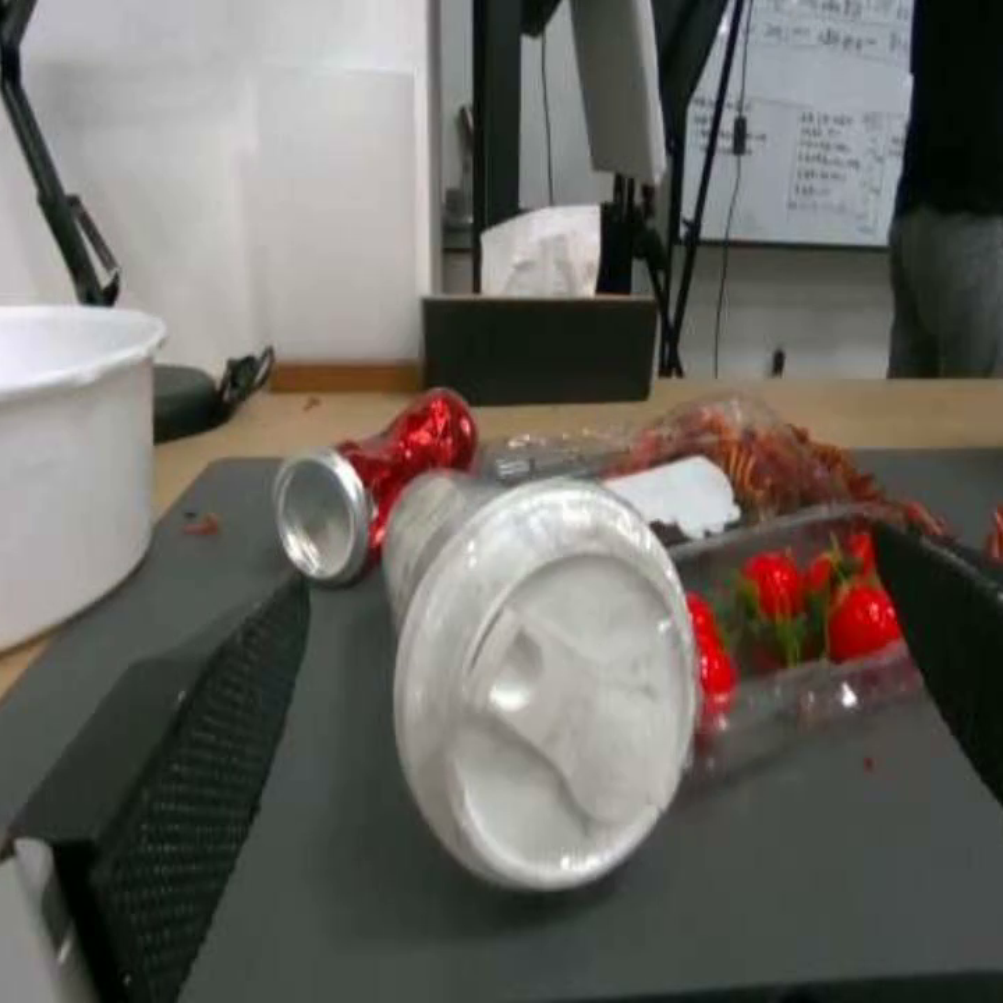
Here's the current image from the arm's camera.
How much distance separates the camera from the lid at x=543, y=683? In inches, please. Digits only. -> 7.2
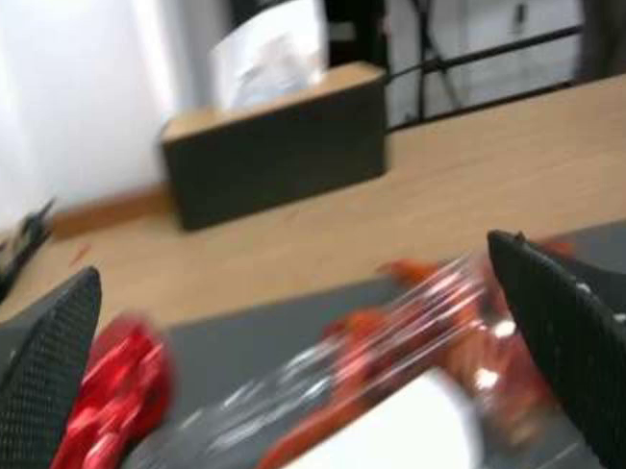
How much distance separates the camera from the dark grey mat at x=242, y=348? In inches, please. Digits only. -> 14.1
